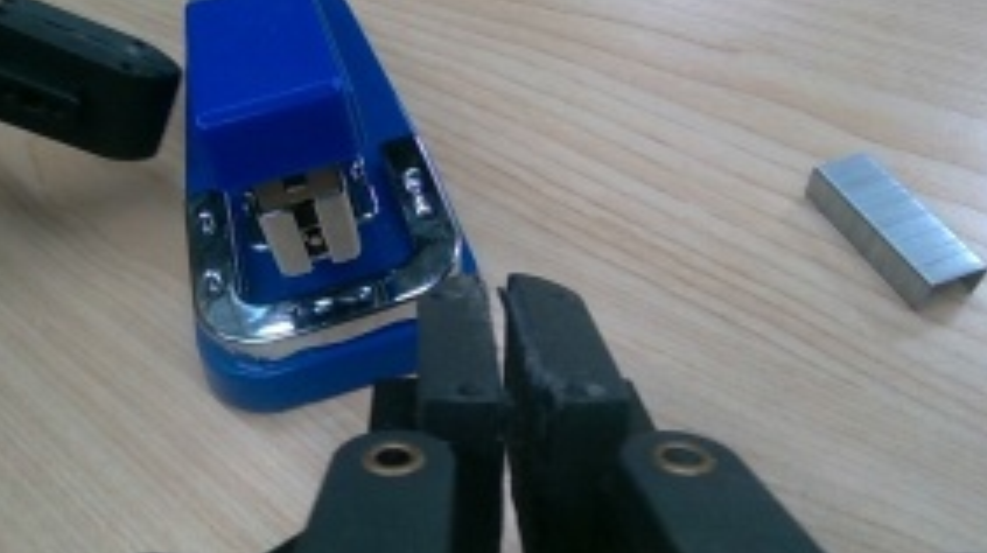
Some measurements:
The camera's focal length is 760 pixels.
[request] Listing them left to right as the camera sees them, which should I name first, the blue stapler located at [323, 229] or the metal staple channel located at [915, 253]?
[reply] the blue stapler
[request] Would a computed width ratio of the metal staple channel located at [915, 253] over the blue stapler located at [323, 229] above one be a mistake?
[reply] yes
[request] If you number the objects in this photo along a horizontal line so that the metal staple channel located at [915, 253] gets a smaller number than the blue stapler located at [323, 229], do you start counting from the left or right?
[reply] right
